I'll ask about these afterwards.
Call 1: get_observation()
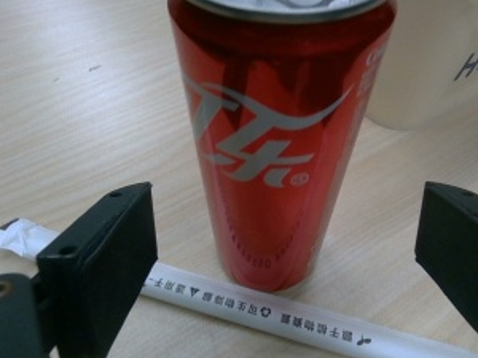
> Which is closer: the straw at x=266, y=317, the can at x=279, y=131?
The straw at x=266, y=317 and the can at x=279, y=131 differ in depth, and the closer of them is the can.
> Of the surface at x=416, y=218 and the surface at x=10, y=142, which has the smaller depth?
Of the surface at x=416, y=218 and the surface at x=10, y=142, the one in front from the camera's view is the surface at x=416, y=218.
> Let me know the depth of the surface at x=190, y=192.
The distance from the camera to the surface at x=190, y=192 comes out to 224 mm.
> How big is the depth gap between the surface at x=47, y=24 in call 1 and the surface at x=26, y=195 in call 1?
The front-to-back separation from the surface at x=26, y=195 in call 1 back to the surface at x=47, y=24 in call 1 is 132 mm.
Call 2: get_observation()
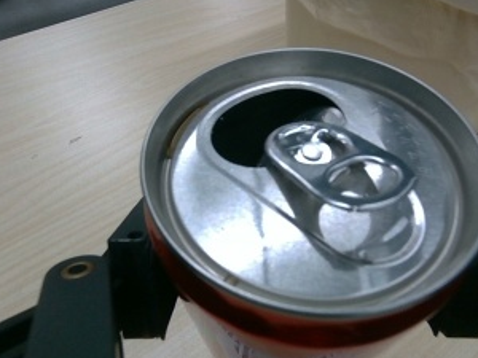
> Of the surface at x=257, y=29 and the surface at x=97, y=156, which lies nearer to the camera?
Comparing the surface at x=257, y=29 with the surface at x=97, y=156, the nearer to the camera is the surface at x=97, y=156.
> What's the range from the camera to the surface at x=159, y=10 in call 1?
The surface at x=159, y=10 in call 1 lies at roughly 372 mm from the camera.
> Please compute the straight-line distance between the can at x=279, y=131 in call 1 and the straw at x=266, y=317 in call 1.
The actual distance between the can at x=279, y=131 in call 1 and the straw at x=266, y=317 in call 1 is close to 108 mm.
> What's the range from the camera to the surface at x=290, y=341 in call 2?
In camera coordinates, the surface at x=290, y=341 in call 2 has a depth of 63 mm.
